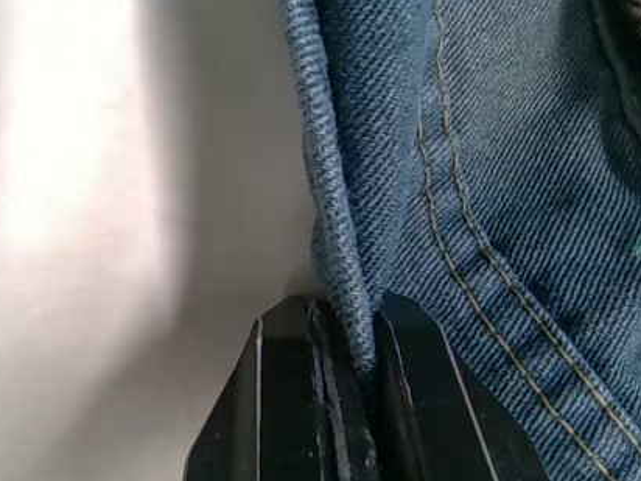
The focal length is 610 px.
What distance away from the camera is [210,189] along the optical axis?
0.296ft

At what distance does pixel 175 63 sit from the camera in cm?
8.4

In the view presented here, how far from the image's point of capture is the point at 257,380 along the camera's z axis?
6.8 centimetres

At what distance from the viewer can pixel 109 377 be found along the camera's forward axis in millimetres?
85

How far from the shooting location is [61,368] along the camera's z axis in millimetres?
81

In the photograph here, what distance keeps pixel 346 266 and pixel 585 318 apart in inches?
1.80

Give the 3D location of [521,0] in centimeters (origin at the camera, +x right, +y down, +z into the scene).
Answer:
(3.5, -4.1, 10.6)

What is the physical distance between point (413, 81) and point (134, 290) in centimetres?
4.7

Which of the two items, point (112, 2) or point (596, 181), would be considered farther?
point (596, 181)

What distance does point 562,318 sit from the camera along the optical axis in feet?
0.317

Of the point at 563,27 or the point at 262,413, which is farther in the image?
the point at 563,27

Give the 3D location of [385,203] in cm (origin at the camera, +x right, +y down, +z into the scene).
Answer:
(0.8, -0.5, 7.8)

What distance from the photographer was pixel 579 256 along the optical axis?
0.102m

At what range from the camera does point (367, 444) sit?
0.215 ft

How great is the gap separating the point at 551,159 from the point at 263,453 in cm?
7.5

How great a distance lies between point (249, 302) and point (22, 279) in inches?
1.33

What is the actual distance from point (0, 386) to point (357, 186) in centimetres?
5.3

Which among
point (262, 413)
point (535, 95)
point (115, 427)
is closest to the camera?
point (262, 413)

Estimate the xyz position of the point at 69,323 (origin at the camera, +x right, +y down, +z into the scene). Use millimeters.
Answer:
(-34, 11, 81)

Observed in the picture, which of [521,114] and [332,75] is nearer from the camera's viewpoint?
[332,75]

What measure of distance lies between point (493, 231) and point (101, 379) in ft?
0.216

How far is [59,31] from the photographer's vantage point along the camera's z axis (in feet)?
0.249

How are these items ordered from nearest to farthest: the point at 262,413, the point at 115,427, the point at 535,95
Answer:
the point at 262,413 → the point at 115,427 → the point at 535,95
